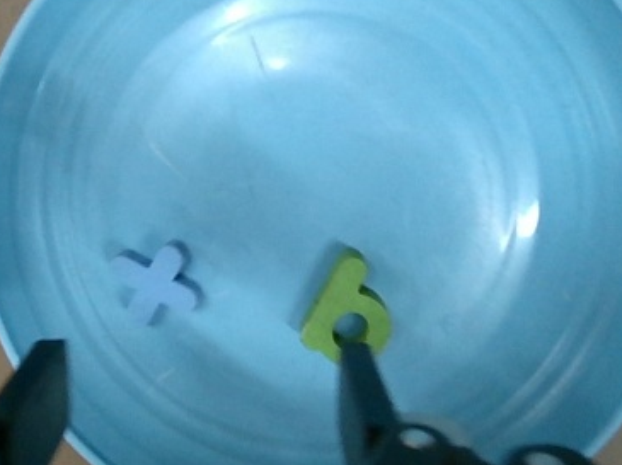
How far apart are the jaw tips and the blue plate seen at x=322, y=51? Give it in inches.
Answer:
4.0 in.
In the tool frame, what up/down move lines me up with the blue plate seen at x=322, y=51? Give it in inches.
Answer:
Up 3.4 in.
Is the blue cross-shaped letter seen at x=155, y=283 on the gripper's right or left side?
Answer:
Left.
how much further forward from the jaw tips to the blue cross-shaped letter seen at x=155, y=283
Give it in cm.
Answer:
4.7 cm.
